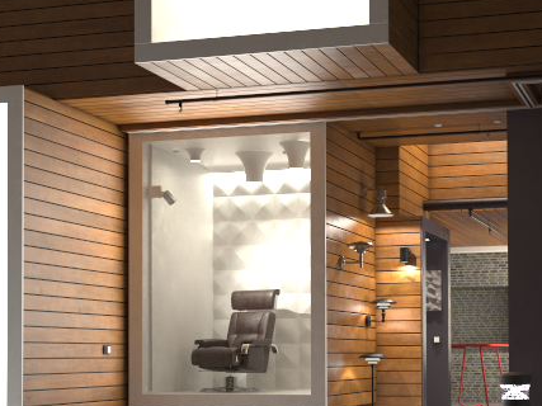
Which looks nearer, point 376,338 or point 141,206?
point 141,206

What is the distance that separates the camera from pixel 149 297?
1118cm

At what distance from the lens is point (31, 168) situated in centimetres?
976

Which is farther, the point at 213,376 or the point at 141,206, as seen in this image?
the point at 213,376

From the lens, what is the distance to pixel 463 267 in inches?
770

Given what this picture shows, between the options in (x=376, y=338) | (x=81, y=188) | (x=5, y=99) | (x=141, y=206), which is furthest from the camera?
(x=376, y=338)

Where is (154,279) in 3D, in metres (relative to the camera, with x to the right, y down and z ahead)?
(-1.15, 0.77, 11.31)

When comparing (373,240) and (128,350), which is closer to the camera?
(128,350)

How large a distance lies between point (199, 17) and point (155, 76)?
0.63 metres

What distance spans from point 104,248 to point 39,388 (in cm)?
169

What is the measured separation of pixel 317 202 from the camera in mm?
10530

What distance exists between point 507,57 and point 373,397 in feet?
12.3

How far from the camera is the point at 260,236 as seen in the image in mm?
12486

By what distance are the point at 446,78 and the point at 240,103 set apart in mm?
1973

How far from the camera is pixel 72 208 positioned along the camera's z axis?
10.4m

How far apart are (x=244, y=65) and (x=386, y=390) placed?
14.6 ft

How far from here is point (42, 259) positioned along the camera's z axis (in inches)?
386

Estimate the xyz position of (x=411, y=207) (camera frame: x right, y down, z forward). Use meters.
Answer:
(1.57, 0.05, 12.54)

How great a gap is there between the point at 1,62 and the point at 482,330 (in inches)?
477

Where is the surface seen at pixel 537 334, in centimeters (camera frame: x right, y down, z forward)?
(236, 116, 978)

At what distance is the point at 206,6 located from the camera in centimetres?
983

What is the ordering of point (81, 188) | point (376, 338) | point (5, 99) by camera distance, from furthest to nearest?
point (376, 338), point (81, 188), point (5, 99)

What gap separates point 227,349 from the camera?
1131cm
